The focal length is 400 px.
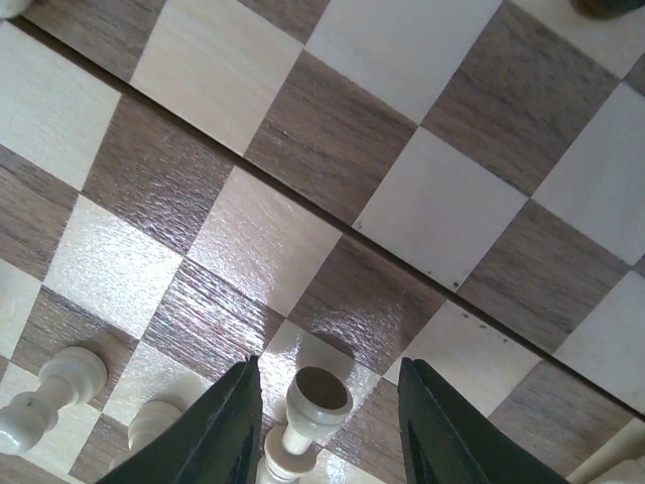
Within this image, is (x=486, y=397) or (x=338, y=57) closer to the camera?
(x=338, y=57)

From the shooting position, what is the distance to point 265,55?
8.6 cm

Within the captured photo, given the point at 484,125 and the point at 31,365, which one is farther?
the point at 31,365

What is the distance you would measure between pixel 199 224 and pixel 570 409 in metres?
0.109

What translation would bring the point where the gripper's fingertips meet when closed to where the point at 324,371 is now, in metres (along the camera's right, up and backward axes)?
(-0.001, -0.001, -0.010)

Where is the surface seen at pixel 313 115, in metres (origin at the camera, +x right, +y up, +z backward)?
(-0.001, 0.029, -0.089)

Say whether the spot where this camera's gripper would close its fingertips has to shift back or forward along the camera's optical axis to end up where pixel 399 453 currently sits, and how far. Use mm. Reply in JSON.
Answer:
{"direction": "forward", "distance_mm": 17}

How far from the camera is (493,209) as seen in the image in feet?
0.300

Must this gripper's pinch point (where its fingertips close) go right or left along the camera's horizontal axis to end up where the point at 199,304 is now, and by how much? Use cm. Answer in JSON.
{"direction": "left", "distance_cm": 3.4}

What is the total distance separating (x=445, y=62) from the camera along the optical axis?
8.4 cm

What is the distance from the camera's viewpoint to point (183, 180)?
9.5cm

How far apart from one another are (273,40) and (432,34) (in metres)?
0.034

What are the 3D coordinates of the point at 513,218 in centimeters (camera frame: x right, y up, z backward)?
(4.6, 0.6, -9.2)

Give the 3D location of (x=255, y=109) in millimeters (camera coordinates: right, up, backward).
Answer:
(-14, 30, -89)

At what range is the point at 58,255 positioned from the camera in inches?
4.09

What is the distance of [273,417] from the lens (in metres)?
0.113

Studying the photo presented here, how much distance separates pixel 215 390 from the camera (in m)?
0.074

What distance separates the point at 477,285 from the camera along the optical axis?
97mm

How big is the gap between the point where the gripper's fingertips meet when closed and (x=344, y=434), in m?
0.028

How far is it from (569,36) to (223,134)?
77 mm

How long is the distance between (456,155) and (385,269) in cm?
3.1

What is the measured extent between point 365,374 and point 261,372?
2.9cm

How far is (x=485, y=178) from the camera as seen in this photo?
0.294 ft

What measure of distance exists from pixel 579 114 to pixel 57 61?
11.8cm

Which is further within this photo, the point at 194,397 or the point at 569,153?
the point at 194,397
